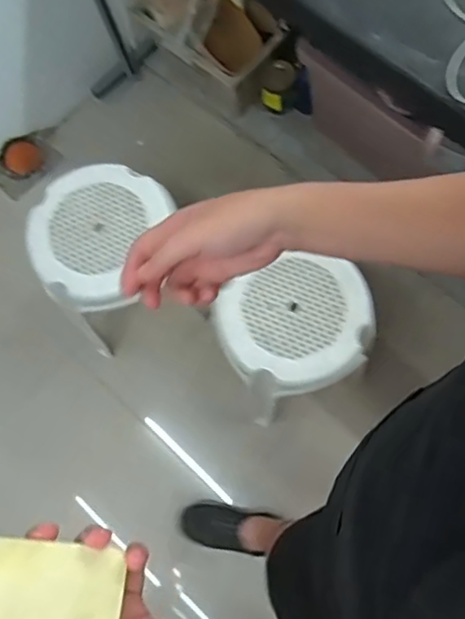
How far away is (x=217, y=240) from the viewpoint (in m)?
0.49

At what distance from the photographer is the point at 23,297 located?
1.78m

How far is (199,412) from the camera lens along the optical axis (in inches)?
59.95

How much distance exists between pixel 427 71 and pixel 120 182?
69.2 cm

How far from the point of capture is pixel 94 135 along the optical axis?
1799 millimetres

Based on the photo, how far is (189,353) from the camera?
5.011 ft

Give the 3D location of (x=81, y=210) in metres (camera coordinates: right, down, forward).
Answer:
(-0.324, -0.224, 1.250)

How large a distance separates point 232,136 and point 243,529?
3.631 ft

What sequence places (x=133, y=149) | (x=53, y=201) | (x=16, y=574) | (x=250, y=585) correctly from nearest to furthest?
1. (x=16, y=574)
2. (x=53, y=201)
3. (x=250, y=585)
4. (x=133, y=149)

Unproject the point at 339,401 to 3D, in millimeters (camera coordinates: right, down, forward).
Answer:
(303, 247, 1524)

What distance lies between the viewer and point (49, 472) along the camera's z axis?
5.569ft

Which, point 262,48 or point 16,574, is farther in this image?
point 262,48

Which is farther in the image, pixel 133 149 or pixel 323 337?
pixel 133 149

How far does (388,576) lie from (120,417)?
53.16 inches

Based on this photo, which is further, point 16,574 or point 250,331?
point 250,331

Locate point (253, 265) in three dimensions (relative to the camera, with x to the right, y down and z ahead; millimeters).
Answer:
(24, -44, 531)

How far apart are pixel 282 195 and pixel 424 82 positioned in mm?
582

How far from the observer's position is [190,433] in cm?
151.9

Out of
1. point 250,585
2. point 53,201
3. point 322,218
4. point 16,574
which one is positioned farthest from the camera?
point 250,585

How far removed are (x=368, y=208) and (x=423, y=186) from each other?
0.173 feet

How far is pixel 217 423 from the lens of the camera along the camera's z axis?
1518 millimetres

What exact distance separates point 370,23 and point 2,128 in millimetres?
1203

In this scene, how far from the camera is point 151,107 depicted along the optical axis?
68.39 inches
